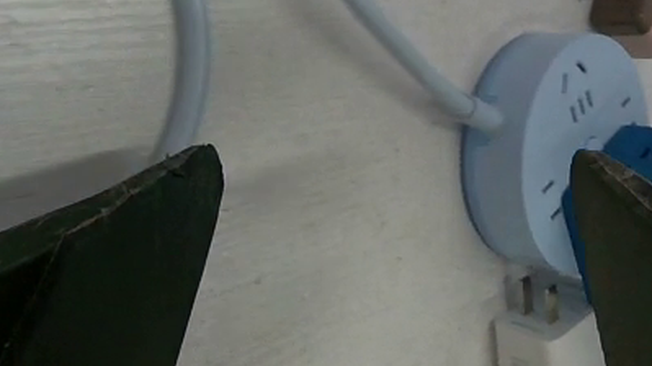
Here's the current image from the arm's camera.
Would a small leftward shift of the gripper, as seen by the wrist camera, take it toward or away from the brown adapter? away from
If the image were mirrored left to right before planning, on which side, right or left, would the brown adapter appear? left
